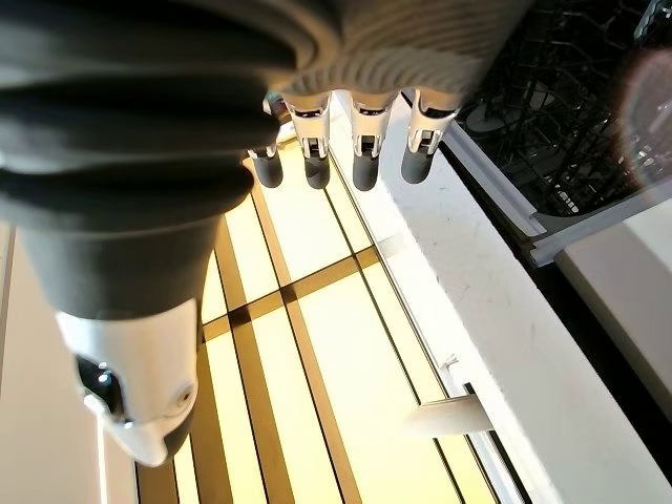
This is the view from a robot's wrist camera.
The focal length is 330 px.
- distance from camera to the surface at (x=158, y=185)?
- Estimated at 0.054 m.
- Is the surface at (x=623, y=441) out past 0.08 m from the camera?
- Yep
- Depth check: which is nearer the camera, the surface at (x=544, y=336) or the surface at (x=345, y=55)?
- It looks like the surface at (x=345, y=55) is nearer.
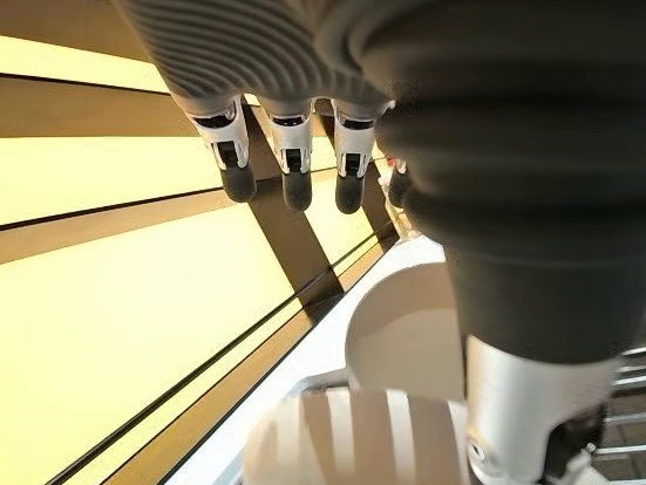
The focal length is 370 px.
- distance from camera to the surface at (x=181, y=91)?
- Estimated at 0.096 m.
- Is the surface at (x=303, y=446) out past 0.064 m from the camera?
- Yep
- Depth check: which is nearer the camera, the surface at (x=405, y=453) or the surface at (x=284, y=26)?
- It looks like the surface at (x=284, y=26) is nearer.
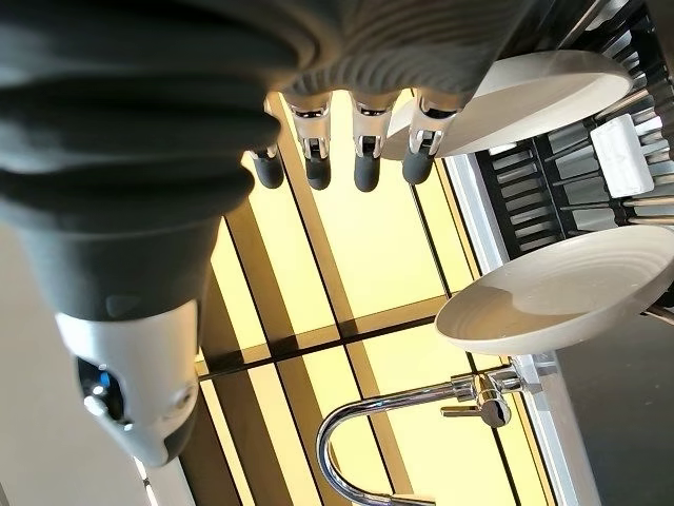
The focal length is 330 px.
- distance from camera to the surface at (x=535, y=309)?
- Estimated at 0.309 m.
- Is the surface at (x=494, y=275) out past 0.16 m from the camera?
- Yep
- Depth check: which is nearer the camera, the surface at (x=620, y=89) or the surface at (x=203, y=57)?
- It looks like the surface at (x=203, y=57) is nearer.
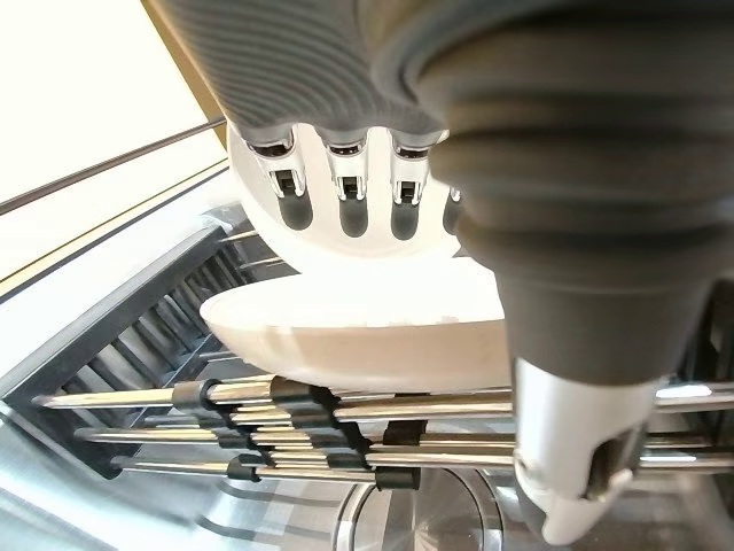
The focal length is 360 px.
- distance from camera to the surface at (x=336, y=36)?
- Estimated at 0.061 m.
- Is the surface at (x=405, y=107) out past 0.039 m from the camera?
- Yep
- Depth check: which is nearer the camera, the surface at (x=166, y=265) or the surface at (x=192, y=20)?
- It looks like the surface at (x=192, y=20) is nearer.
